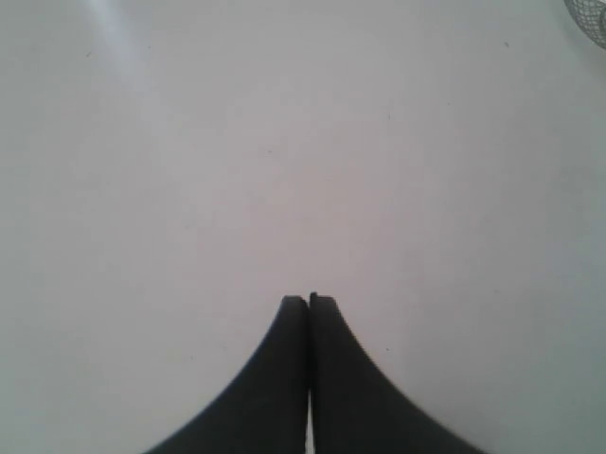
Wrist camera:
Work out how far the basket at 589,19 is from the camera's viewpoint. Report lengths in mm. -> Looks like 355 mm.
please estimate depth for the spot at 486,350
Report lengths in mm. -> I'd say 215 mm.
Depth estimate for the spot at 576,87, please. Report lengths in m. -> It's roughly 0.324 m from the lens.
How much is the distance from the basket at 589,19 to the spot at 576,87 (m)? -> Approximately 0.073 m.
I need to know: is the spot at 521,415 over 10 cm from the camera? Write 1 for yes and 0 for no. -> 1
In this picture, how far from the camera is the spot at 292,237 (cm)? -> I'd estimate 27.0 cm.
